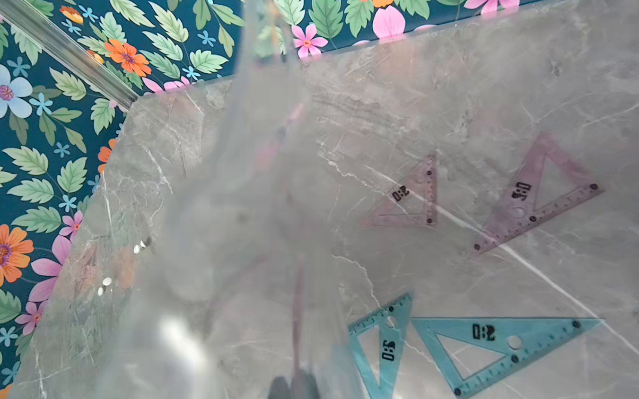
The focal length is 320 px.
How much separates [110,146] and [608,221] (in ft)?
2.76

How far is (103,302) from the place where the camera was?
465mm

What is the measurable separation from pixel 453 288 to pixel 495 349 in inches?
2.03

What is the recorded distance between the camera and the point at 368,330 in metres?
0.30

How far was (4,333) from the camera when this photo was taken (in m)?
0.52

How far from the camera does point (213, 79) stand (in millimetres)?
588

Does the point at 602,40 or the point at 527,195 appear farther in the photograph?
the point at 602,40

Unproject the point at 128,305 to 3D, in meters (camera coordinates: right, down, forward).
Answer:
(-0.287, 0.148, 0.442)

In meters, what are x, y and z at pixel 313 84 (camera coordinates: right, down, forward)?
(-0.011, -0.154, 0.469)

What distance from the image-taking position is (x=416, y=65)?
0.41 metres

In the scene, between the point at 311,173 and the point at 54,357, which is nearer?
the point at 311,173

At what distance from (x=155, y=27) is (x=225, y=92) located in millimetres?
155

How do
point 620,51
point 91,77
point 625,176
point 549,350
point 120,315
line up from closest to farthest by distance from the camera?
point 549,350 → point 625,176 → point 620,51 → point 120,315 → point 91,77

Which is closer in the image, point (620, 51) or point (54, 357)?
point (620, 51)

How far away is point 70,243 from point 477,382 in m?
0.76

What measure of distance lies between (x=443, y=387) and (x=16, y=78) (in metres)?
0.81

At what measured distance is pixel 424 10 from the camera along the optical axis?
16.19 inches

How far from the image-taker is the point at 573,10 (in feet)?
1.18

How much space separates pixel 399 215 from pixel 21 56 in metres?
0.73

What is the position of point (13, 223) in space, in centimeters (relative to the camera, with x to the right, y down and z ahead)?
(-57.9, 4.2, 53.6)

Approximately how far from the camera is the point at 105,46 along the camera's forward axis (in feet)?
1.94

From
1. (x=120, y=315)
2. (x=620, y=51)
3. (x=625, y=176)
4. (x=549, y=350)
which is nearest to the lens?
(x=549, y=350)

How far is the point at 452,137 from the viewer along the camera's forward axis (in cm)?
35.4
